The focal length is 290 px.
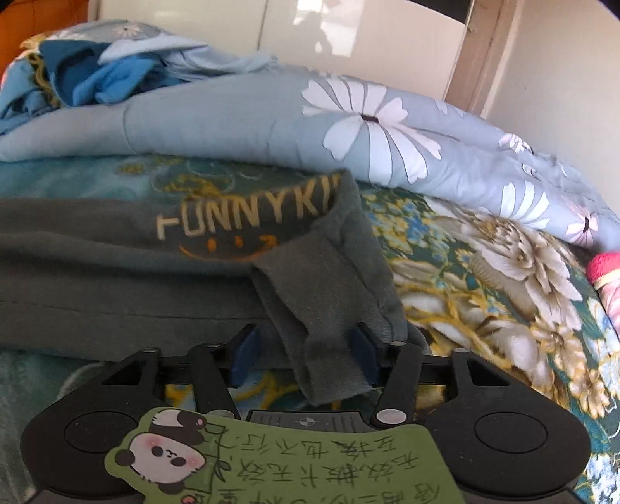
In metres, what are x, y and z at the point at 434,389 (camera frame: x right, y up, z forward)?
(0.079, -0.077, 0.155)

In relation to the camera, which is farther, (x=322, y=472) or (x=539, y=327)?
(x=539, y=327)

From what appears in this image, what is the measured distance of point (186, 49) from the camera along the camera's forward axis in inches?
14.61

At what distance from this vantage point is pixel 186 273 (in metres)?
0.163

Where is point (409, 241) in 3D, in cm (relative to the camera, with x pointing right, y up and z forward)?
(10.0, 2.2, 27.0)

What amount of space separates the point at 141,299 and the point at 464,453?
168 millimetres

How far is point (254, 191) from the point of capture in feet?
0.931

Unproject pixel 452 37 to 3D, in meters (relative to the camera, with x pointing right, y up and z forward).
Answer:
(0.792, 1.235, 1.058)

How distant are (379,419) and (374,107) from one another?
0.428 meters

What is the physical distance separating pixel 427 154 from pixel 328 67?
1311mm

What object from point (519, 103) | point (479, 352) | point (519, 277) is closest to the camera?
point (479, 352)

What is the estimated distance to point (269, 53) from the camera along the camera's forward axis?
472 millimetres

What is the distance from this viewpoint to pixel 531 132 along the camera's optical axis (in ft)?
5.728

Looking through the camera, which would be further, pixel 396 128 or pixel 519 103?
pixel 519 103

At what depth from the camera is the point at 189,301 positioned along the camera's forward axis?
0.156 metres

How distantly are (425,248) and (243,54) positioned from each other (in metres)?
1.508

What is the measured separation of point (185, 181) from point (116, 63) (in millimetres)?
292

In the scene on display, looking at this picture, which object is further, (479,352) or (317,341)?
(479,352)

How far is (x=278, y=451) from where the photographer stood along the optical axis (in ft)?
0.147

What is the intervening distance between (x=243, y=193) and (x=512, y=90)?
3.147 metres

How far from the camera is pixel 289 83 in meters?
0.349

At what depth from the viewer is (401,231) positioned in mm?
280

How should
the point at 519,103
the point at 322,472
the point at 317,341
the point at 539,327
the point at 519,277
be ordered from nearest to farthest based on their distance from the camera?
the point at 322,472 < the point at 317,341 < the point at 539,327 < the point at 519,277 < the point at 519,103
